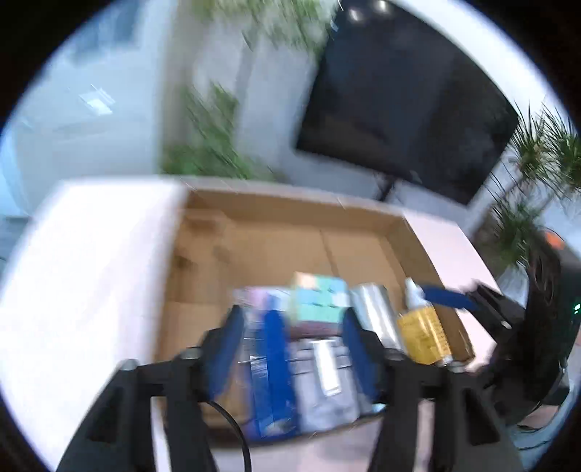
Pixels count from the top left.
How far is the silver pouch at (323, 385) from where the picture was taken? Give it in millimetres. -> Its depth is about 196 mm.
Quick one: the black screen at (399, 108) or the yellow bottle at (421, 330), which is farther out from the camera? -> The black screen, by depth.
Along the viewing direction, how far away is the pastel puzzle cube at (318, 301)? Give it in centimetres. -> Depth: 22.7 cm.
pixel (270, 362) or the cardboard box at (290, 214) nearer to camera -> I'd say pixel (270, 362).
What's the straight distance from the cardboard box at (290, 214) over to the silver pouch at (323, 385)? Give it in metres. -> Estimated: 0.291 m.
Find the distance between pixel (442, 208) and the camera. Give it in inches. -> 48.1 in.
